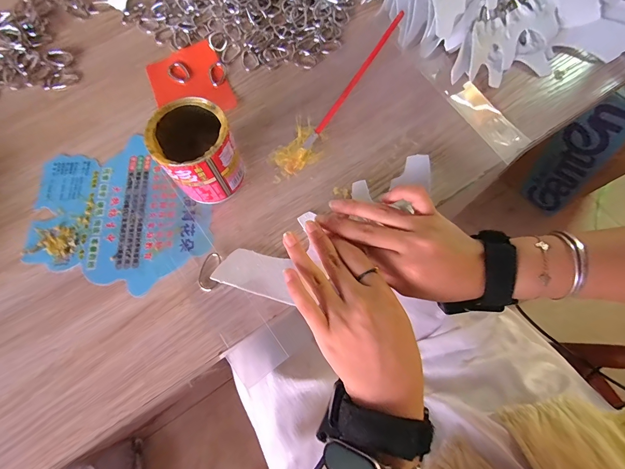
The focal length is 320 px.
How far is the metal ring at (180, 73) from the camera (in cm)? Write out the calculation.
Opposite edges: (169, 65), (189, 79)
Real size across the line of sight ≈ 2.6 cm
Size in pixels = √((189 - 169)² + (79 - 65)²) = 24 px
Depth = focal length × real size / size in pixels = 320 × 2.6 / 24 = 34.7 cm
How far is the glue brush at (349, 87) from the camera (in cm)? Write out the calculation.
Opposite edges: (403, 16), (286, 172)
Real size across the line of sight ≈ 19.5 cm
Size in pixels = √((403 - 286)² + (172 - 16)²) = 195 px
Depth = focal length × real size / size in pixels = 320 × 19.5 / 195 = 32.0 cm
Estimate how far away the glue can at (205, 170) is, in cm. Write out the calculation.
Opposite edges: (158, 108), (236, 190)
Real size across the line of sight ≈ 9.8 cm
Size in pixels = √((236 - 158)² + (190 - 108)²) = 113 px
Depth = focal length × real size / size in pixels = 320 × 9.8 / 113 = 27.8 cm
